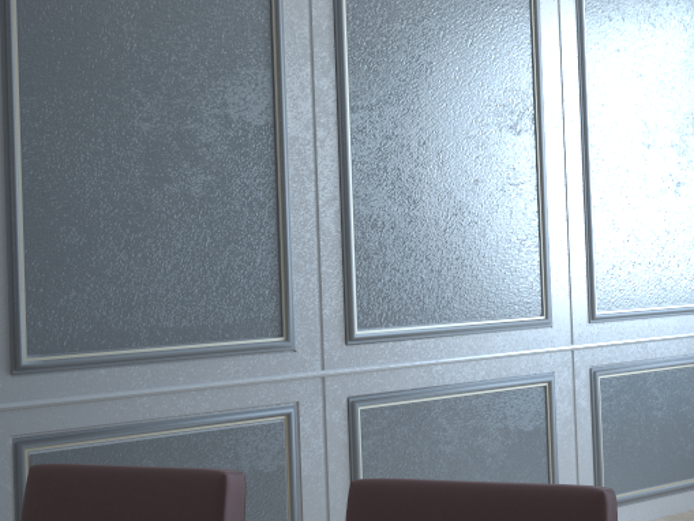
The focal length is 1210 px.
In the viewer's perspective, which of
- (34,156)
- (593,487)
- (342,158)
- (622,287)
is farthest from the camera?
(622,287)

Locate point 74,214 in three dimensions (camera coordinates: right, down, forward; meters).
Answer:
(-0.71, -0.12, 3.22)

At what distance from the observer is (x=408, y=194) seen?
3.82m

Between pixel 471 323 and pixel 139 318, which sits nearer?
pixel 139 318

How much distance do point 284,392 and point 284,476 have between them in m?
0.24

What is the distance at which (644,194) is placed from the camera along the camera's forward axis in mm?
4413

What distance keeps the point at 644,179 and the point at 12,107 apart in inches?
91.9

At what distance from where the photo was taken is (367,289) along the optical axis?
372 centimetres

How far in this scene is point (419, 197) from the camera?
12.6ft

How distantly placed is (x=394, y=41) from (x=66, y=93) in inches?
42.7

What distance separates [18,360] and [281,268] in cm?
80

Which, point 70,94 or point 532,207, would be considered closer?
point 70,94

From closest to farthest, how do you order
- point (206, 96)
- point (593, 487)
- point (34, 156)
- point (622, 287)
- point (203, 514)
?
1. point (593, 487)
2. point (203, 514)
3. point (34, 156)
4. point (206, 96)
5. point (622, 287)

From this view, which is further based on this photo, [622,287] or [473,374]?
[622,287]

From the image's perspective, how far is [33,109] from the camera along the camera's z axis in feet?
10.4

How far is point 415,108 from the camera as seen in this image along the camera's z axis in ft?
12.6

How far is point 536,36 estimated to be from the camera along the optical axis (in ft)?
13.5

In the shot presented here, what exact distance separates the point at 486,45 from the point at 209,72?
1.04 meters

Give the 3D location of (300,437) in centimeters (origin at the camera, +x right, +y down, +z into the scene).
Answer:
(-13, 52, 358)

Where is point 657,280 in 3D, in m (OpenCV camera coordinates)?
(1.16, 0.07, 4.44)

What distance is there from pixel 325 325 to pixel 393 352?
0.27 meters

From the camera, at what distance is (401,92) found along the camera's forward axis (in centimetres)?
381

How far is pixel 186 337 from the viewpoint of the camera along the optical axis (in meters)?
3.39
